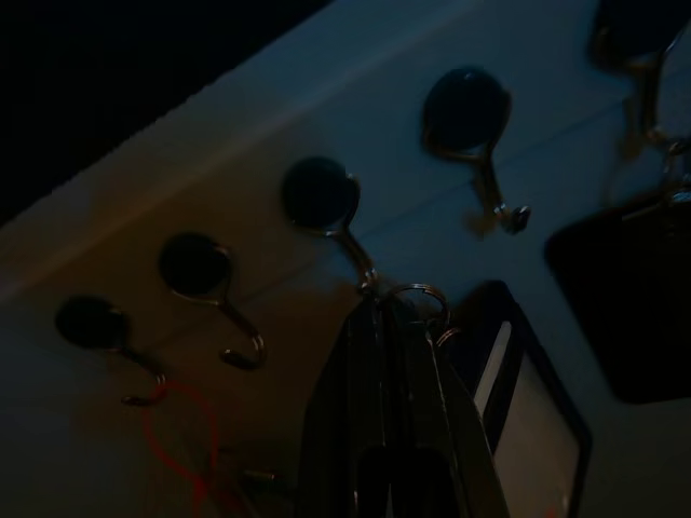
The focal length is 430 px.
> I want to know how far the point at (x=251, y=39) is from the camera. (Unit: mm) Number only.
94
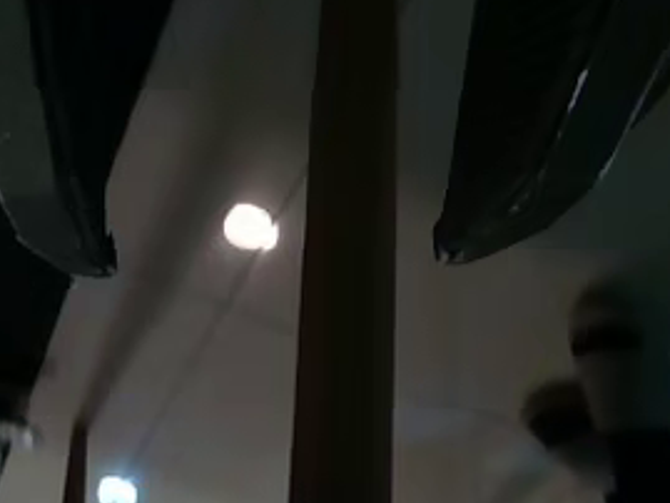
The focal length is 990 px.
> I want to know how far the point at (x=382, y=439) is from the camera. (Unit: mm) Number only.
485
